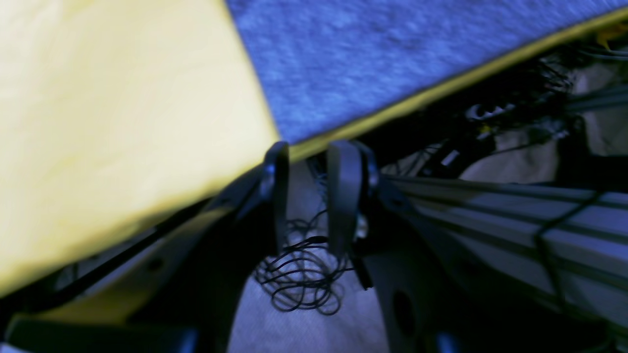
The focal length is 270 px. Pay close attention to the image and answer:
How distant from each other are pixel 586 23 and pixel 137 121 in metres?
0.232

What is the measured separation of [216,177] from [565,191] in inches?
8.06

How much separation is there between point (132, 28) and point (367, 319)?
0.917 m

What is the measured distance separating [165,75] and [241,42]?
36mm

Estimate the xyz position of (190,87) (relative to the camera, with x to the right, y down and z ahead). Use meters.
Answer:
(-0.057, -0.041, 0.118)

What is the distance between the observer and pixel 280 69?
0.403 feet

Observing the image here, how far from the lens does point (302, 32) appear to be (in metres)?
0.123

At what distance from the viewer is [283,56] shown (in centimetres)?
12.3

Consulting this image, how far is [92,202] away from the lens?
0.115m

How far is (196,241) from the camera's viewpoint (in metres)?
0.066

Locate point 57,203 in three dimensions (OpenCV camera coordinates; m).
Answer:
(-0.113, 0.010, 0.113)

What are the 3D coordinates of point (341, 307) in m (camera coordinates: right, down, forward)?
(0.068, 0.396, 0.826)

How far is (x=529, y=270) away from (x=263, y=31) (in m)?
0.182

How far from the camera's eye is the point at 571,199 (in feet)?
0.506

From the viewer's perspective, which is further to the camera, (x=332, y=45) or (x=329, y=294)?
(x=329, y=294)

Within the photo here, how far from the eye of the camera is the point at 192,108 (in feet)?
0.389

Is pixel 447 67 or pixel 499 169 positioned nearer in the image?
pixel 447 67

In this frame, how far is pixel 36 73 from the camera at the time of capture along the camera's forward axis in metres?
0.109

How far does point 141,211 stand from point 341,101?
4.09 inches

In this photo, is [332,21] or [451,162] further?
[451,162]

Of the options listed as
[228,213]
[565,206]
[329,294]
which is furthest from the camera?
[329,294]

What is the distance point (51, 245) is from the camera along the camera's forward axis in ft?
0.375

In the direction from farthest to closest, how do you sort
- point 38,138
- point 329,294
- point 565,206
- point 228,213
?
point 329,294 → point 565,206 → point 38,138 → point 228,213
